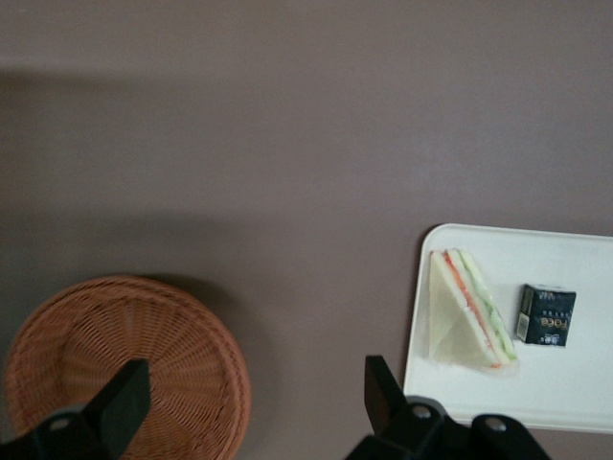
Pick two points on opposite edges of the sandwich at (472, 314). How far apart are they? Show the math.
Real span: about 13.3 cm
Endpoints: (472, 368), (473, 260)
Span in the image = sqrt((473 - 472)^2 + (368 - 260)^2) = 108 px
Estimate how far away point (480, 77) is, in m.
0.45
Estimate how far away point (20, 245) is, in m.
0.47
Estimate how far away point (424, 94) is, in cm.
44.7
